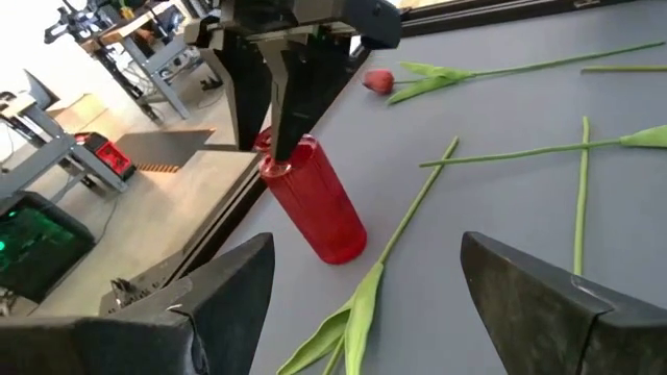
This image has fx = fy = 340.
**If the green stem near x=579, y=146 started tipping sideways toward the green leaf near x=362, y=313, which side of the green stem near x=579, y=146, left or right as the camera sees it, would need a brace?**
left

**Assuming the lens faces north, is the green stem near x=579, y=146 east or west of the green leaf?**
east

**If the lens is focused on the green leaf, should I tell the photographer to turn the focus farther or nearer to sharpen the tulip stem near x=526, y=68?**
farther

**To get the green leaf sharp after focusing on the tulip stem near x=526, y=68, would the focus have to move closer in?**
yes

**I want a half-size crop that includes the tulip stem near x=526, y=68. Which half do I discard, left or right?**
left

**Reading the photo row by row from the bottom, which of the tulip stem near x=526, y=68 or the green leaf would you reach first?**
the green leaf

